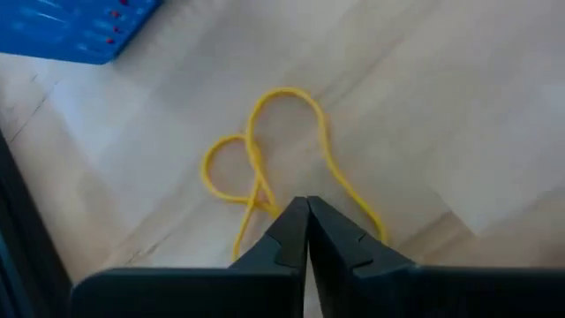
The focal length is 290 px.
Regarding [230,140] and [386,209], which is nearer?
[386,209]

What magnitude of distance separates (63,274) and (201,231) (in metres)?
0.09

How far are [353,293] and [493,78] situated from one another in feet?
0.26

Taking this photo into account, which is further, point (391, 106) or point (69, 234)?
point (69, 234)

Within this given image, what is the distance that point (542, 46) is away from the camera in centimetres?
8.4

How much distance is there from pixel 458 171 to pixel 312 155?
0.05 m

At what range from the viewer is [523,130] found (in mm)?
85

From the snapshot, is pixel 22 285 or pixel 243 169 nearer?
pixel 243 169

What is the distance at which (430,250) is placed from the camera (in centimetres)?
9.3

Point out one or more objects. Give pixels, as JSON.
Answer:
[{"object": "thin yellow rubber band", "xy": [252, 125]}]

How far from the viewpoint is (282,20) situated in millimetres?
114

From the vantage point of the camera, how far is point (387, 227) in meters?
0.10

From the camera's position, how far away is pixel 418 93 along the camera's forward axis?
96 mm

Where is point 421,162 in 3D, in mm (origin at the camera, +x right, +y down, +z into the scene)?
(46, 0, 95)

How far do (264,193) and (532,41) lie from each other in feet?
0.33

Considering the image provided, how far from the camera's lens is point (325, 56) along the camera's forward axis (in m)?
0.11

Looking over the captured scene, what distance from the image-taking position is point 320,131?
0.11 meters

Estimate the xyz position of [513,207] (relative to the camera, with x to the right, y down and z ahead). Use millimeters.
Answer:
(70, 14, 86)
